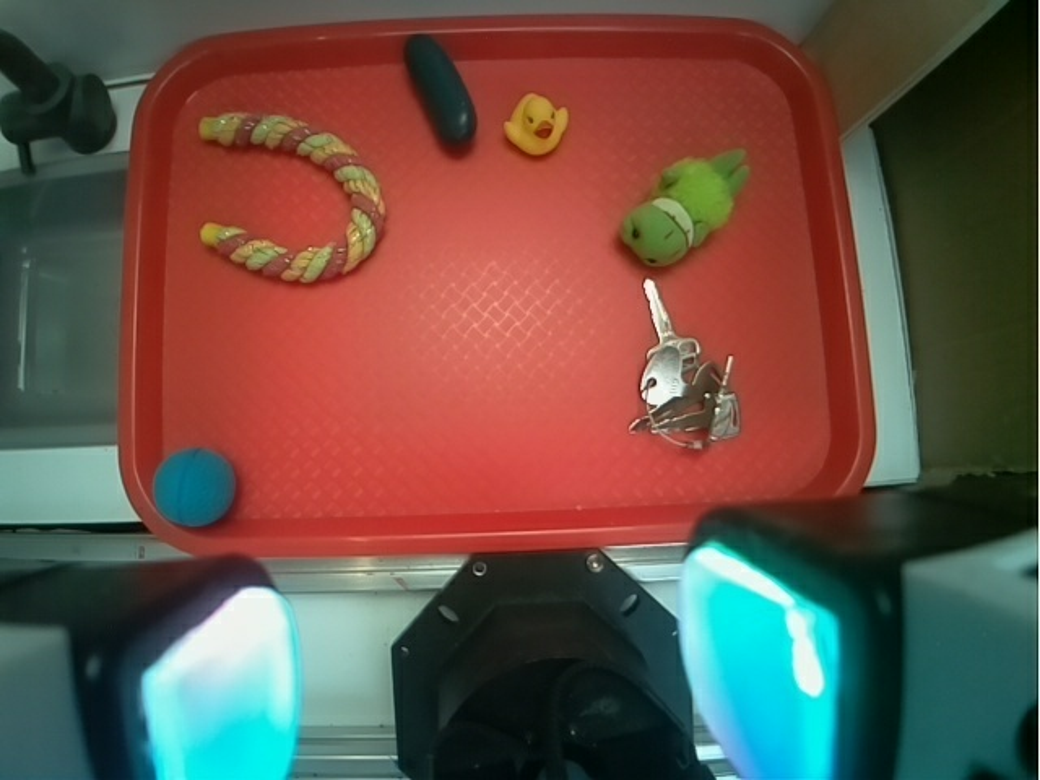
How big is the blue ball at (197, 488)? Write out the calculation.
Real span ≈ 4.2 cm
Edges: (153, 488), (234, 488)
Apparent span = 234 − 153 = 81 px
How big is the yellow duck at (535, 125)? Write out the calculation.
Real span ≈ 3.0 cm
Edges: (522, 150), (549, 100)
Apparent span = √((549 − 522)² + (150 − 100)²) = 57 px
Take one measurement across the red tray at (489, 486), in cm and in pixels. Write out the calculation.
Real span ≈ 41.2 cm
Edges: (124, 296), (855, 272)
Apparent span = √((855 − 124)² + (296 − 272)²) = 731 px
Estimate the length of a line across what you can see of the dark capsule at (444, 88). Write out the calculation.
Real span ≈ 2.7 cm
Edges: (419, 100), (462, 80)
Apparent span = √((462 − 419)² + (100 − 80)²) = 47 px
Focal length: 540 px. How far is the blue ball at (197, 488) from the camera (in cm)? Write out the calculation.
Distance from the camera = focal length × real span / apparent span = 540 × 4.2 / 81 = 28.0 cm
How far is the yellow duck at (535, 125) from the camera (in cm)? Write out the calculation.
Distance from the camera = focal length × real span / apparent span = 540 × 3.0 / 57 = 28.4 cm
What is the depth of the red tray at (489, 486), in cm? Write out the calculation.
Distance from the camera = focal length × real span / apparent span = 540 × 41.2 / 731 = 30.4 cm
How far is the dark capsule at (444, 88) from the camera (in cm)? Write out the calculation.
Distance from the camera = focal length × real span / apparent span = 540 × 2.7 / 47 = 31.0 cm
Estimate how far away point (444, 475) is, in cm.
29.6
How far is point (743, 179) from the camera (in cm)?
28.5
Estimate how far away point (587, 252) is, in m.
0.31
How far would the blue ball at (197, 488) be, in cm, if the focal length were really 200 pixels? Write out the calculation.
Distance from the camera = focal length × real span / apparent span = 200 × 4.2 / 81 = 10.4 cm
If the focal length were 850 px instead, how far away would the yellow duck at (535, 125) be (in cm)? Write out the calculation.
Distance from the camera = focal length × real span / apparent span = 850 × 3.0 / 57 = 44.7 cm
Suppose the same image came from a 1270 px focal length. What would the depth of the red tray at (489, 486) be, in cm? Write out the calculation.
Distance from the camera = focal length × real span / apparent span = 1270 × 41.2 / 731 = 71.6 cm
